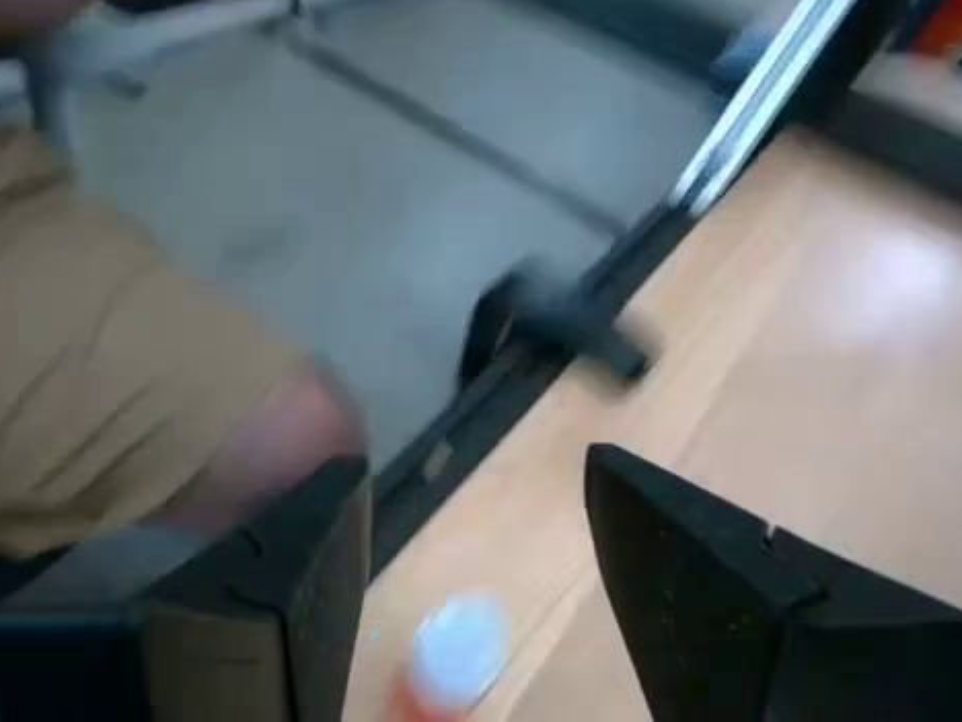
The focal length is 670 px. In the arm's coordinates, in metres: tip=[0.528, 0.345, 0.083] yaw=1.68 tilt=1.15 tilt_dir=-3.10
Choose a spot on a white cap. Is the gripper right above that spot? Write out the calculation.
White cap: pixel (461, 642)
Where the gripper would land: (416, 646)
Offset right in the picture ≈ 0.001 m
Offset up in the picture ≈ -0.015 m
Picture right, in the arm's axes = (cos(yaw), sin(yaw)) = (cos(1.68), sin(1.68)) = (-0.109, 0.994)
Picture up, in the arm's axes = (-sin(yaw), cos(yaw)) = (-0.994, -0.109)
Move = offset right × picture right + offset up × picture up = 0.001 × (-0.109, 0.994) + (-0.015) × (-0.994, -0.109) = (0.015, 0.003) m
New position = tip + move = (0.528, 0.345) + (0.015, 0.003) = (0.543, 0.348) m
Distance to move = √(0.015² + 0.003²) = 0.015 m
Lined up (within 0.02 m)? 0.015 < 0.02, so yes
